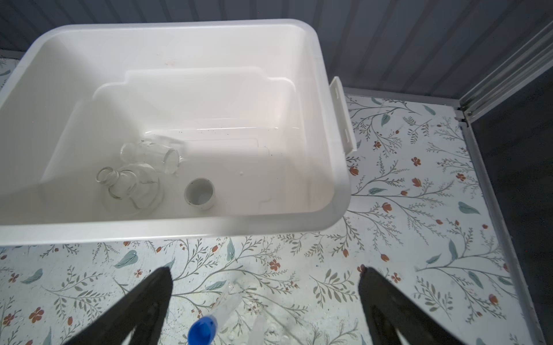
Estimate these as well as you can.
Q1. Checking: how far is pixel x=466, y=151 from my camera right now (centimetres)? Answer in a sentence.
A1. Along the camera's viewing axis, pixel x=466, y=151 is 35.8 cm out.

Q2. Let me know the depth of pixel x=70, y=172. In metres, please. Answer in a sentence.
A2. In camera coordinates, pixel x=70, y=172 has a depth of 0.239 m.

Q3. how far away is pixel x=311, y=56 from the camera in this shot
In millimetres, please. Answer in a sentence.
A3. Seen from the camera, pixel x=311, y=56 lies at a depth of 211 mm.

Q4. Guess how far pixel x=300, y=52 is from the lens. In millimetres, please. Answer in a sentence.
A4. The depth of pixel x=300, y=52 is 243 mm.

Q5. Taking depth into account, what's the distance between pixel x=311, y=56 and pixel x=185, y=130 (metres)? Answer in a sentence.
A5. The actual distance between pixel x=311, y=56 and pixel x=185, y=130 is close to 0.268 m.

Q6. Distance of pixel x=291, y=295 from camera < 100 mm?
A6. No

